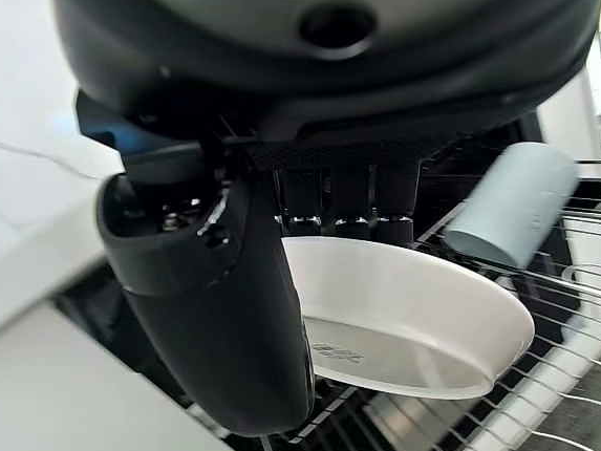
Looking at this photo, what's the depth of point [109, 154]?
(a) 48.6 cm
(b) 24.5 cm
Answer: (b)
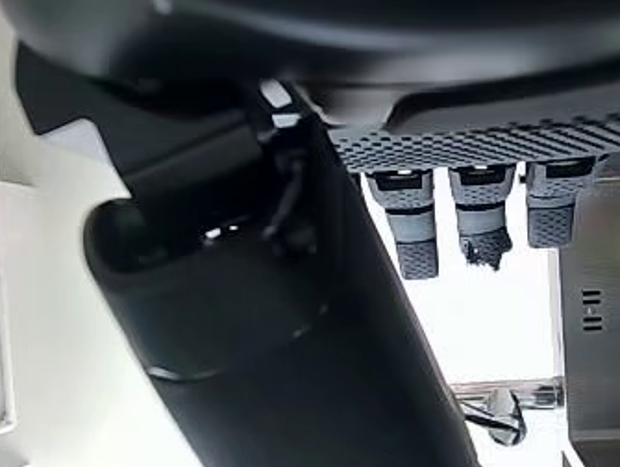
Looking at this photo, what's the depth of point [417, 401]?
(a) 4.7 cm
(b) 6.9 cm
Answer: (b)
